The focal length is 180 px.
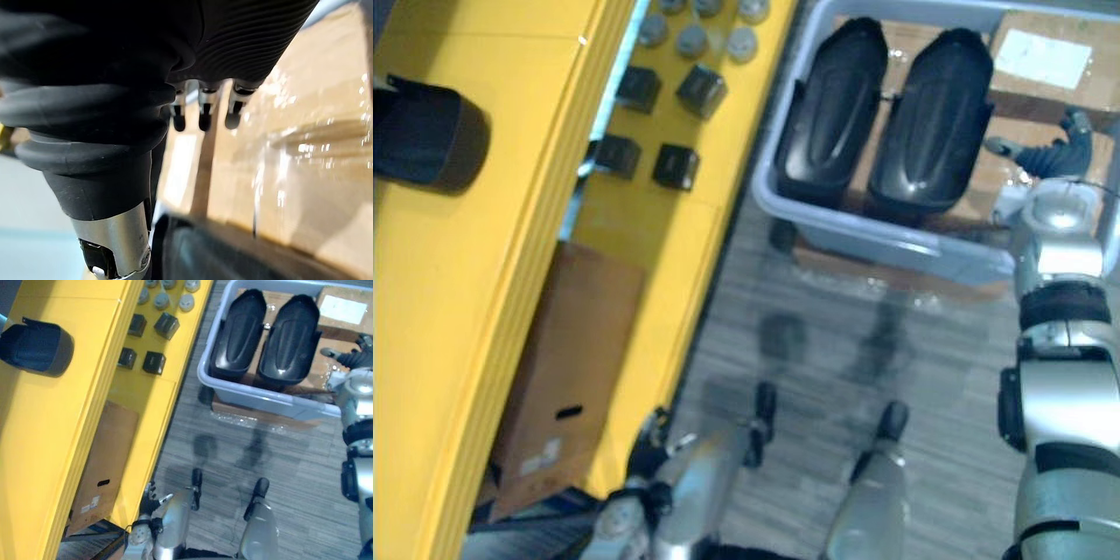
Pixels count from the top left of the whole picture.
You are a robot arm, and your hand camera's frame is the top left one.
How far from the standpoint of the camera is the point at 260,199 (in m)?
0.18

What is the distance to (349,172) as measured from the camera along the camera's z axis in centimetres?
12.6

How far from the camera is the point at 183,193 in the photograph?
32.1 cm

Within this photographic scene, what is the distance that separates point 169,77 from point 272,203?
15.1 cm

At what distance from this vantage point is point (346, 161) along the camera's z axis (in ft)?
0.42

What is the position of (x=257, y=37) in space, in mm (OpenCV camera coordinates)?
(27, -40, 63)

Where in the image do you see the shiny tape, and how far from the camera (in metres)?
[303,146], 0.158 metres

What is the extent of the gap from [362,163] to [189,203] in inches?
8.84

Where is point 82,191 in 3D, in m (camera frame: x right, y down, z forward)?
(-0.034, 0.015, 0.060)

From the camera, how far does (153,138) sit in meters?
0.06

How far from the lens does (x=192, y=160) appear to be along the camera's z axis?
323 mm

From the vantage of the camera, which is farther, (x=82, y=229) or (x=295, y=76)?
(x=295, y=76)

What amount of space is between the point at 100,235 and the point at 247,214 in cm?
16.5

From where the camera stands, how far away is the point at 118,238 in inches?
2.89

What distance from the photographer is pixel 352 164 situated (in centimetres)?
12.6

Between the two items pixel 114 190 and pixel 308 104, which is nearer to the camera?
pixel 114 190

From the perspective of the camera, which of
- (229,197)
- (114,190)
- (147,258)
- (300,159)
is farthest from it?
(229,197)

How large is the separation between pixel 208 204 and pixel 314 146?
0.15m
